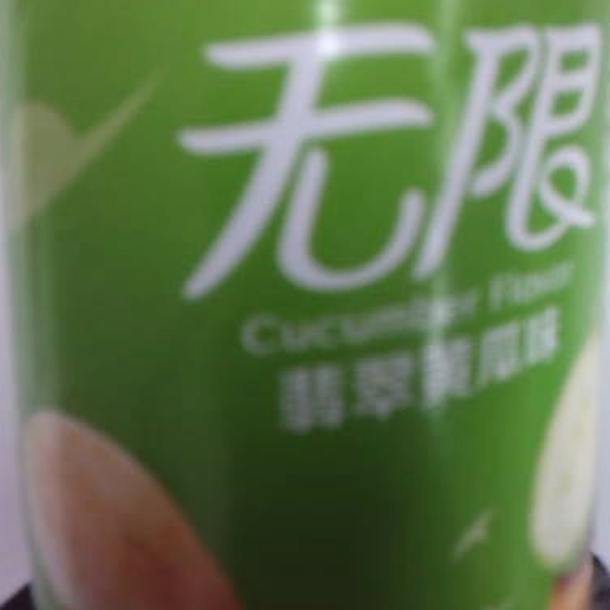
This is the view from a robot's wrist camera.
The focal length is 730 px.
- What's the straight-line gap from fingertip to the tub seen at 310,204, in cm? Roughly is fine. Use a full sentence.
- The straight-line distance between the gripper tips and the tub seen at 310,204 is 6 cm.
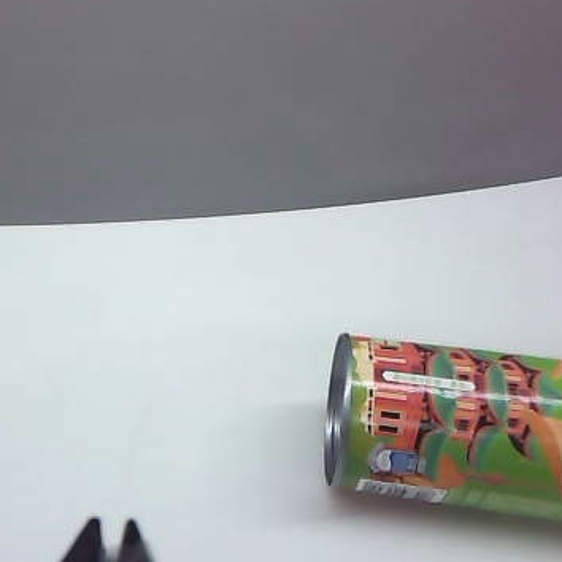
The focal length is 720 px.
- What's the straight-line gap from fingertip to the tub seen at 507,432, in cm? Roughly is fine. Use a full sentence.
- The straight-line distance between the gripper tips and the tub seen at 507,432 is 23 cm.
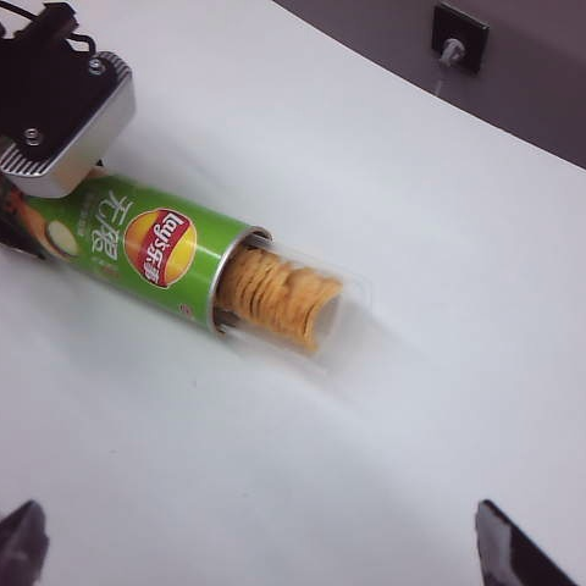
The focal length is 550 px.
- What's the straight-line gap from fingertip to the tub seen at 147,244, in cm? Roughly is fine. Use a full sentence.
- The straight-line distance between the gripper tips and the tub seen at 147,244 is 24 cm.
